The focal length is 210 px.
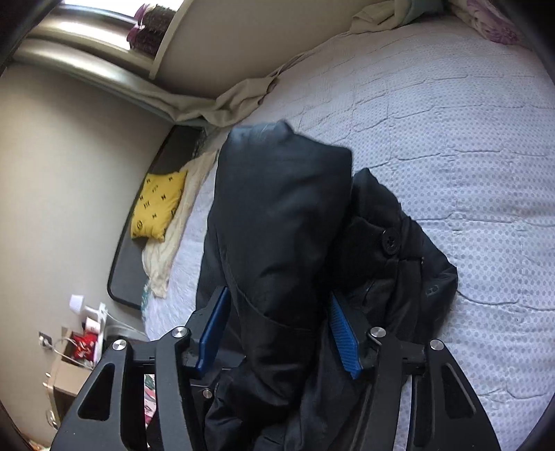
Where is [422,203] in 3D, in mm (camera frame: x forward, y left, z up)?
(185, -156, 36)

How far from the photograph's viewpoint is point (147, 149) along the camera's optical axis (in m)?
1.008

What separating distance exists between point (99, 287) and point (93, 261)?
14.4 cm

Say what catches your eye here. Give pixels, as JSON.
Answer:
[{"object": "dotted quilt", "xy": [451, 121]}, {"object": "black jacket", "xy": [278, 208]}]

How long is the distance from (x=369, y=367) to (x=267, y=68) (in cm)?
97.4

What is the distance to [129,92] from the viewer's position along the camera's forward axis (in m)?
0.694

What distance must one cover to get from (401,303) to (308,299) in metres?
0.062

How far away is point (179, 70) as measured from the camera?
71.5 cm

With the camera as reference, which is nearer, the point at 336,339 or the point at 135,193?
the point at 336,339

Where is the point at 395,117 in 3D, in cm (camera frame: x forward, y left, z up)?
(23.0, -17.0, 16.7)

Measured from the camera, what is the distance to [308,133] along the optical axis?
386 millimetres

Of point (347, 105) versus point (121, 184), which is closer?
point (347, 105)

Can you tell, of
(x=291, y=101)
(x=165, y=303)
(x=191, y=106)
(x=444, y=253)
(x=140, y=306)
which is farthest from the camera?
(x=140, y=306)

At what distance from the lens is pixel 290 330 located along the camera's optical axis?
96 mm

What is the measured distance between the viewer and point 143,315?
0.919 m

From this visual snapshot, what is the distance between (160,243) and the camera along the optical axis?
2.769ft

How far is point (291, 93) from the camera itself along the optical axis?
0.525 m

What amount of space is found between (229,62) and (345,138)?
2.480 ft
